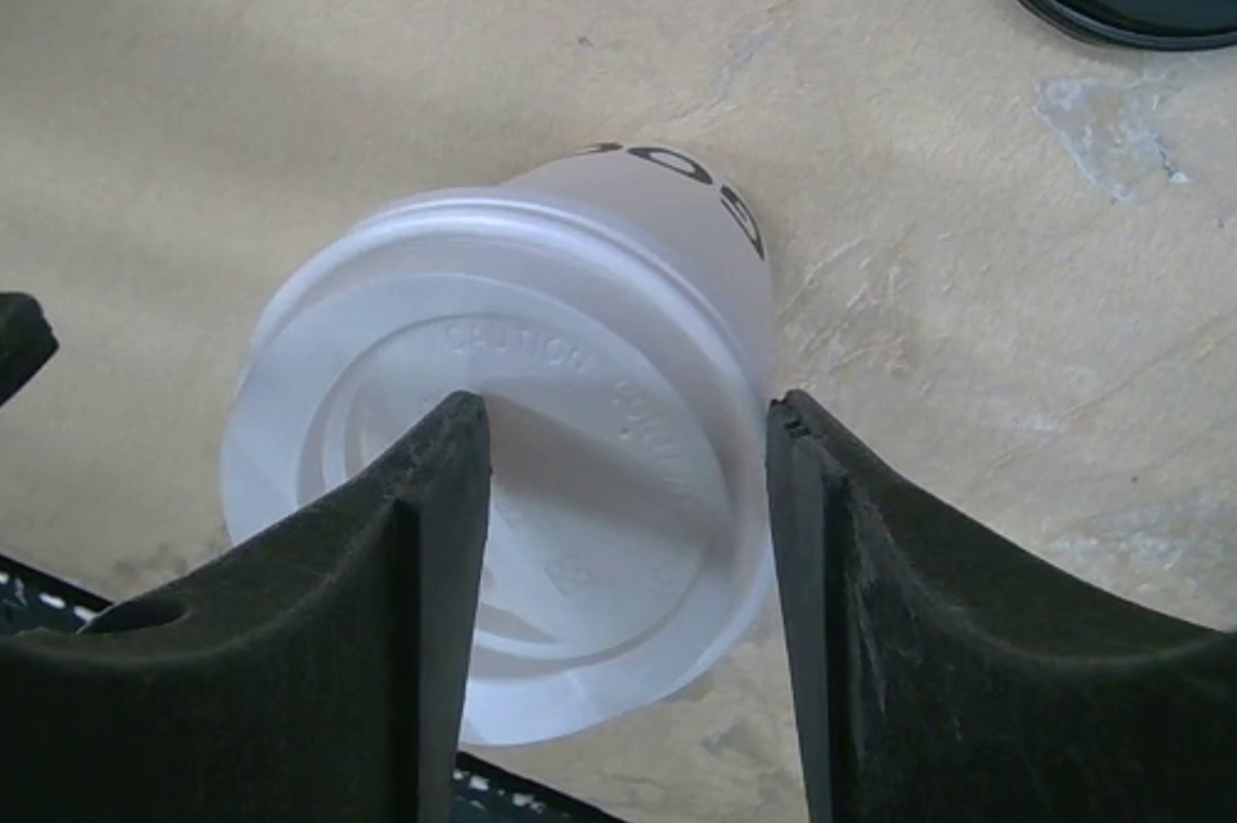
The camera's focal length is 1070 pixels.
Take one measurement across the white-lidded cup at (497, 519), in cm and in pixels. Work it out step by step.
Physical size ~ 8.7 cm
Endpoints: (497, 188), (497, 742)
Size in the image = 742 - 188 = 554 px
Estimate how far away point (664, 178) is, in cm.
21.8
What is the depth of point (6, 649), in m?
0.041
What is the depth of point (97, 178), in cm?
29.0
